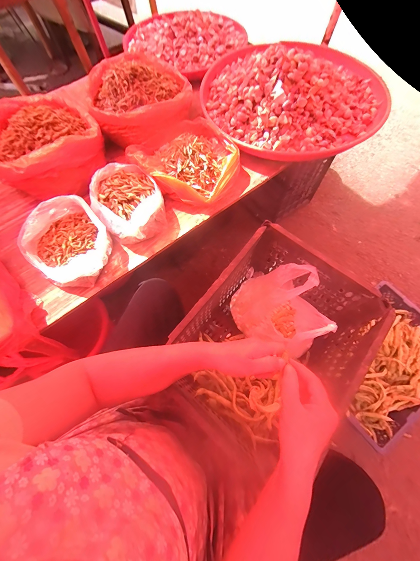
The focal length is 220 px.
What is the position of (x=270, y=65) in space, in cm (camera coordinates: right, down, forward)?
(18.4, -65.5, 67.4)

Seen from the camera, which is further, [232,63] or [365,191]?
[365,191]

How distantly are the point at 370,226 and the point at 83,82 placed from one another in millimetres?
1461

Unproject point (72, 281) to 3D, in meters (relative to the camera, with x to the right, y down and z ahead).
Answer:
(-0.336, 0.003, 0.537)

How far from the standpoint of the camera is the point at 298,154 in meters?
0.66

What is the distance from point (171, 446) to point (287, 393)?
0.22 m

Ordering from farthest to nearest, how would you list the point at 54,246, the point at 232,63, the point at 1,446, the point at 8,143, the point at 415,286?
the point at 415,286 > the point at 232,63 > the point at 8,143 > the point at 54,246 > the point at 1,446

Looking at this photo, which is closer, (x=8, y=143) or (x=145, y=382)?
(x=145, y=382)

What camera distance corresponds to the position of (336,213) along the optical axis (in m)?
1.19

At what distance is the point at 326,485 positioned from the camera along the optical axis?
0.41 metres

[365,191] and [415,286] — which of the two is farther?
[365,191]

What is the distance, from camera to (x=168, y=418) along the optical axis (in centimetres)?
47.2

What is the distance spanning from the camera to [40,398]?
28.2 cm

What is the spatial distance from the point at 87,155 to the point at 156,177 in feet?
0.71

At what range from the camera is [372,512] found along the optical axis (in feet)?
1.24

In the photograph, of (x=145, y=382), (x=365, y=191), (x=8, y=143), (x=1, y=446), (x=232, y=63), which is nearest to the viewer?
(x=1, y=446)

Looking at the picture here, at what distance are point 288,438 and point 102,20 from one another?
7.944ft

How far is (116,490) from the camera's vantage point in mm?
242

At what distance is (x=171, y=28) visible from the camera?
0.92 m

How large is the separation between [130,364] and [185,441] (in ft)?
0.76

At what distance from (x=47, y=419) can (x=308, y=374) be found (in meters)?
0.35

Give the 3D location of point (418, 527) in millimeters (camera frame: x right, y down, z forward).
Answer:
(651, 770, 688)

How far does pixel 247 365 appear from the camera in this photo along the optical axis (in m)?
0.33
